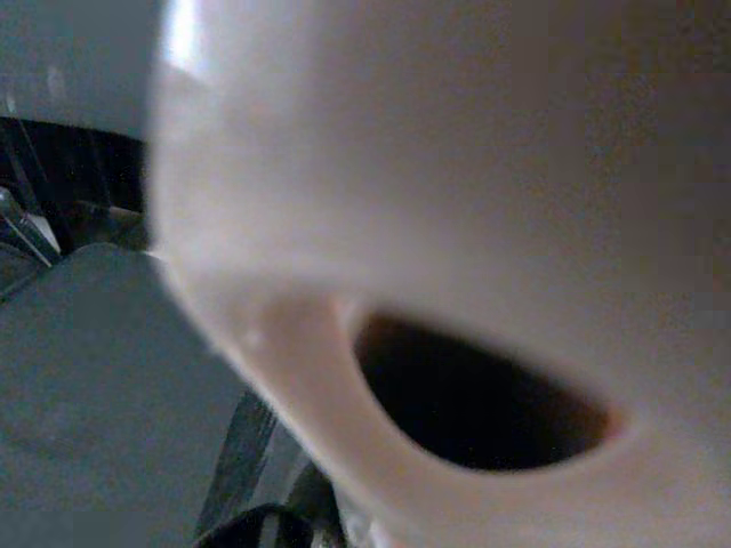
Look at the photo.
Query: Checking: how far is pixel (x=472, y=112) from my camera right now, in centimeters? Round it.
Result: Pixel (x=472, y=112) sits about 8 cm away.
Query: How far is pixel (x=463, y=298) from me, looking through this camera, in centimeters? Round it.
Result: It's 8 cm away.
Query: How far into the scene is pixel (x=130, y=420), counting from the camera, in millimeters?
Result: The depth is 413 mm.
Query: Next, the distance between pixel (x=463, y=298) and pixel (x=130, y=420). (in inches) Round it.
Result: roughly 17 in
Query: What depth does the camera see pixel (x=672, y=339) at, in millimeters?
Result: Roughly 80 mm from the viewpoint.
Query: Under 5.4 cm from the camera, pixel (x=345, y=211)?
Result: no
